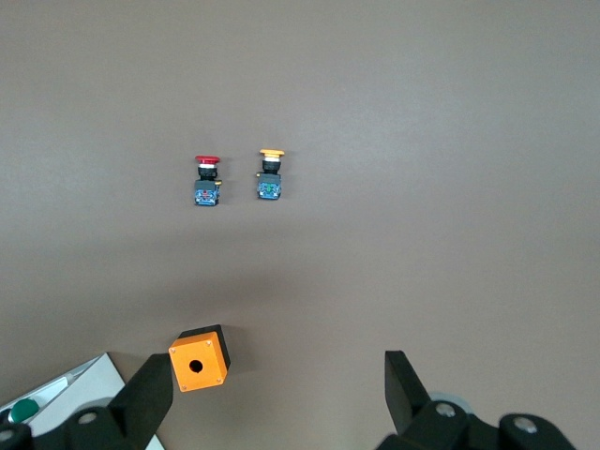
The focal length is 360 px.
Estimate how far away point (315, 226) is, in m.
0.604
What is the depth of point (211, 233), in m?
0.607
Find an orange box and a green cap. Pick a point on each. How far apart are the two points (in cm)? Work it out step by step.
Orange box: at (198, 358), depth ≈ 57.1 cm
Green cap: at (21, 409), depth ≈ 53.4 cm
Difference across the image ≈ 26.0 cm
Depth difference = 57.1 - 53.4 = 3.7 cm
Straight-line distance = √(difference across the image² + depth difference²) = √(26.0² + 3.7²) = 26.3 cm
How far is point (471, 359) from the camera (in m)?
0.633
